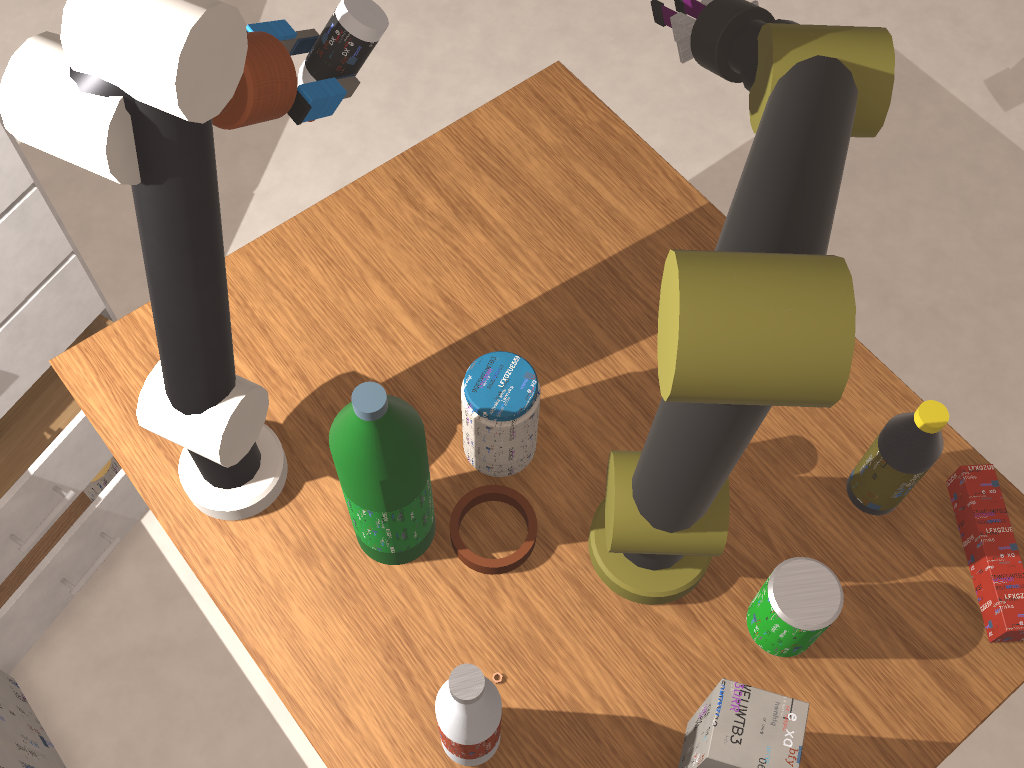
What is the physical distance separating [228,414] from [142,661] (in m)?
0.999

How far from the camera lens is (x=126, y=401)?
1294 millimetres

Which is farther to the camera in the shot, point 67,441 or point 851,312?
point 67,441

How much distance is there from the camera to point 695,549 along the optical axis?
3.549 ft

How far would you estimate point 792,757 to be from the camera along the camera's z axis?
93.3 cm

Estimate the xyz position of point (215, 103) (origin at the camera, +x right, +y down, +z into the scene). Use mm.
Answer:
(-216, -205, 814)

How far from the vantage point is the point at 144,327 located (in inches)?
52.78

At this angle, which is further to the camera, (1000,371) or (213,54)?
(1000,371)

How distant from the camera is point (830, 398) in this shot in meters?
0.717

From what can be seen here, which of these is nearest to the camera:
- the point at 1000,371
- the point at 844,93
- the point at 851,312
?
the point at 851,312

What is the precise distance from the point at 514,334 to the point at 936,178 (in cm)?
144.2

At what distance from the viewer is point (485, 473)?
1.251 metres

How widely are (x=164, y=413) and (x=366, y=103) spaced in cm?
153.8

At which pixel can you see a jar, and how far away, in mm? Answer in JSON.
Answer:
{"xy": [500, 413], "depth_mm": 1124}

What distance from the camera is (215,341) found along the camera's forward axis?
100.3 cm

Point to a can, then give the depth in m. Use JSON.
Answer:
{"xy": [794, 606], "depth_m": 1.081}

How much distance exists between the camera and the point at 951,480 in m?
1.250

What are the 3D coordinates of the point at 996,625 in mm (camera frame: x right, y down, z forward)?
(504, 251, 1161)

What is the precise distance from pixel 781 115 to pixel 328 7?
1.922 meters
